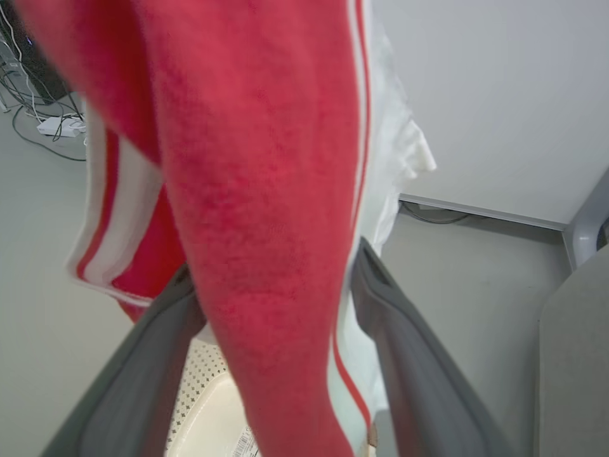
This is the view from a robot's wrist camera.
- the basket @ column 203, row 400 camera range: 0.489 m
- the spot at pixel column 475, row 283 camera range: 0.631 m
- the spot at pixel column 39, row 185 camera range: 0.948 m
